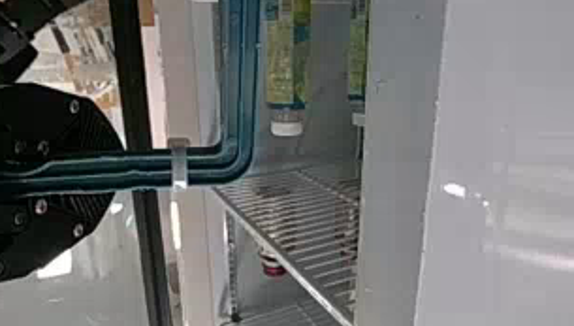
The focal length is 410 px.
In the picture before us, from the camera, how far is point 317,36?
27.29 inches

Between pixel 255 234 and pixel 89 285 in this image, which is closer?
pixel 255 234

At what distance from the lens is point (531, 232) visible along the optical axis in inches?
8.13

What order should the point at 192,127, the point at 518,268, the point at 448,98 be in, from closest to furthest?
1. the point at 448,98
2. the point at 518,268
3. the point at 192,127

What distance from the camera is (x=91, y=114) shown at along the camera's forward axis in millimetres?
139

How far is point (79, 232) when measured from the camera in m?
0.138

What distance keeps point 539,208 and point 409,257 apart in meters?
0.075

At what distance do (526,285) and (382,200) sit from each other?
97 mm

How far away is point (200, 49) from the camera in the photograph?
614 millimetres

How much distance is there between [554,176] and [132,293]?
66.8cm

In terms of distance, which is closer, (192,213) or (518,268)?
(518,268)

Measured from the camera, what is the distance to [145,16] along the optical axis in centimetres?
57.6

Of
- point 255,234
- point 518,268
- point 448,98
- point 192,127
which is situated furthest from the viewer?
point 192,127

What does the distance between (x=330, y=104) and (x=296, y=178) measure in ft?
0.470

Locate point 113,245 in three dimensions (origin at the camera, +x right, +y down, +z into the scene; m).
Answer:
(-0.292, 0.140, 0.660)

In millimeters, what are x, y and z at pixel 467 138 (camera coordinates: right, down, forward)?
(72, -10, 171)

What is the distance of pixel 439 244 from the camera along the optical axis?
6.99 inches

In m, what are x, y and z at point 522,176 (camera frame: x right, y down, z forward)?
(0.106, 0.006, 0.193)

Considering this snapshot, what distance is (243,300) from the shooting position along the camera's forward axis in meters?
0.722

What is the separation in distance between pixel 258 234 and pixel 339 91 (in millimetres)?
368

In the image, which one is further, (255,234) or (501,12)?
(255,234)

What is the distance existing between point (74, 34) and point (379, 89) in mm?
546

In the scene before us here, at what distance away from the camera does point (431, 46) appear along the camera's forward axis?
15.6 cm
